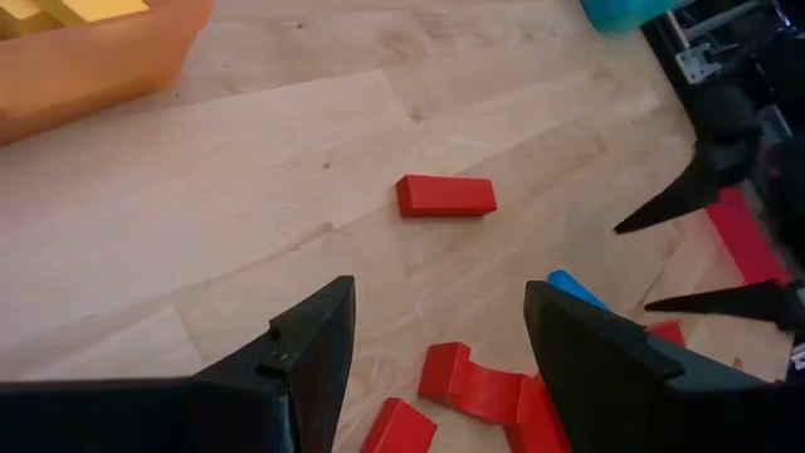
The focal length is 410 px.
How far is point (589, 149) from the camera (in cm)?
43.4
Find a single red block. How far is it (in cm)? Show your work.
Position in the image: (447, 194)
Edges: (446, 176), (446, 217)
Span in pixels = 217 - 176 = 41 px
Actual span ≈ 2.8 cm
Distance from the camera = focal length × actual span / span in pixels = 410 × 2.8 / 41 = 28.0 cm
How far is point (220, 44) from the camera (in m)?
0.241
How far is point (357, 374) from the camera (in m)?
0.225
